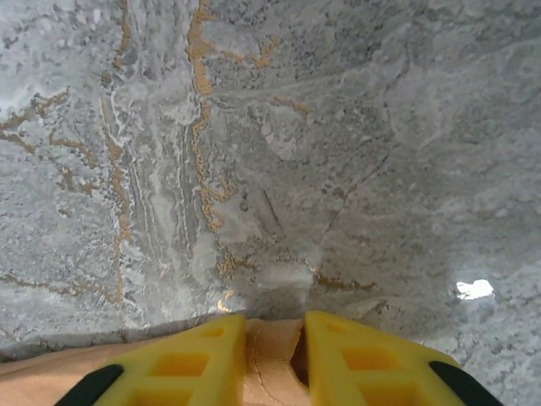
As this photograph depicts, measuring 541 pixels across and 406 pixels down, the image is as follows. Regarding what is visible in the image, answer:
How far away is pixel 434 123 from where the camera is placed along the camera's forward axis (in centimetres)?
6.9

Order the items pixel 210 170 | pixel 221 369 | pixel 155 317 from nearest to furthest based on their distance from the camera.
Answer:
1. pixel 221 369
2. pixel 210 170
3. pixel 155 317

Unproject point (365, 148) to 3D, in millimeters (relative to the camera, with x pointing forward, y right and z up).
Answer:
(74, 21, 12)

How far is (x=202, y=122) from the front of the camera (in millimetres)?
80

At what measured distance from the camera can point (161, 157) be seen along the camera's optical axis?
8.6 centimetres

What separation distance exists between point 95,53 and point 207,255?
59 mm

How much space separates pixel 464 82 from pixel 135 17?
73mm

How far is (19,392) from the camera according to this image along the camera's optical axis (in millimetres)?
126

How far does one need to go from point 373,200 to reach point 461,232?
0.070 feet

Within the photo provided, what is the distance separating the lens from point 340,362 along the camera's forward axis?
0.211 ft

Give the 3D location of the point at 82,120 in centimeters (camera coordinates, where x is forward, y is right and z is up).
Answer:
(8.7, -5.1, 2.2)

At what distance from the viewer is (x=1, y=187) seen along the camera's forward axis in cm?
10.2

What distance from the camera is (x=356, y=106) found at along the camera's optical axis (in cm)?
7.1

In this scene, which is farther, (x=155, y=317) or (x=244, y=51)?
(x=155, y=317)

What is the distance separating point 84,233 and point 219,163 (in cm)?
5.2

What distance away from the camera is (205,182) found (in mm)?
86

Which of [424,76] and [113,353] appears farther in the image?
[113,353]

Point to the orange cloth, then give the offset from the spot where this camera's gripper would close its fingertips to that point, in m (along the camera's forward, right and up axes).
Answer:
[270,355], offset (-0.009, -0.001, -0.003)
